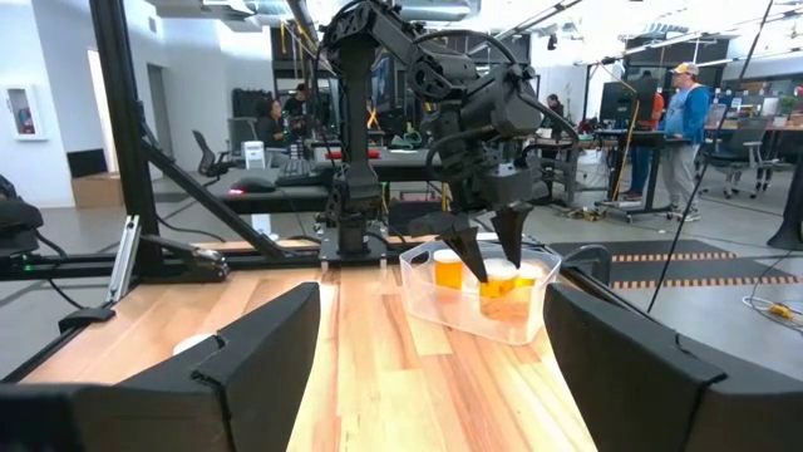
Looking at the gripper, is the white cap at <499, 269> off to its left or its right?
Answer: Right.
How far does the hand have to reach forward to get level with the white cap at <499, 269>, in centimetres? A rough figure will do.
Answer: 38 cm.
